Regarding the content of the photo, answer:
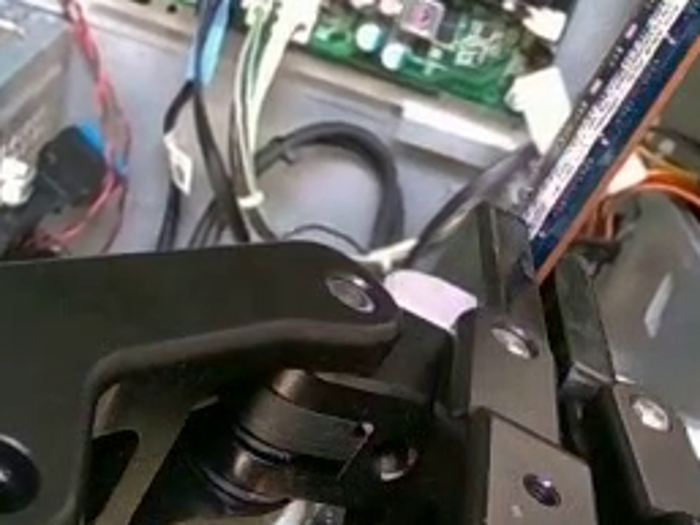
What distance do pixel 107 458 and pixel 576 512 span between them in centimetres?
4.0

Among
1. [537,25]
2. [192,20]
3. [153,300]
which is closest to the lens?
[153,300]

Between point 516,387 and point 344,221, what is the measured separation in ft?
0.915

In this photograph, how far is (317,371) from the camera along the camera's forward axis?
103 mm

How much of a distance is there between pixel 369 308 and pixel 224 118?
0.790ft

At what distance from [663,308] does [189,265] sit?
24.1cm

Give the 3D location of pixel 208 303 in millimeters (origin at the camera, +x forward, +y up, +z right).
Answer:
(98, -4, -12)

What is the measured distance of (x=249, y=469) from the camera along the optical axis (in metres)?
0.105

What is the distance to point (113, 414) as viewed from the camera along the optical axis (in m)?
0.088

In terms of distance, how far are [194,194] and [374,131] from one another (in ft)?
0.217

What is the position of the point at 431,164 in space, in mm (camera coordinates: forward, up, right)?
(378, 34, 29)

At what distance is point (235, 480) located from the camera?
0.105 meters

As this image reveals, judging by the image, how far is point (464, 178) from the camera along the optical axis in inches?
14.93

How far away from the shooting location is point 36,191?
1.052 feet

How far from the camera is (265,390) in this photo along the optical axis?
0.102 m

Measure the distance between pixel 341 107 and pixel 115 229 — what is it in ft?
0.283

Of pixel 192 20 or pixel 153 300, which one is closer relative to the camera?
pixel 153 300

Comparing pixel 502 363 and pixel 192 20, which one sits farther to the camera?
pixel 192 20

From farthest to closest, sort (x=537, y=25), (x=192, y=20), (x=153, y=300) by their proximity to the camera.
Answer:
(x=192, y=20) → (x=537, y=25) → (x=153, y=300)

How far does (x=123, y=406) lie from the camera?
0.289ft

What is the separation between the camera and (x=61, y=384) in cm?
8.0

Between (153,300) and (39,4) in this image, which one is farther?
(39,4)

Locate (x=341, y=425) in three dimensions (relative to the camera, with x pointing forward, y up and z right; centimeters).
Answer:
(10.6, -1.6, -0.1)
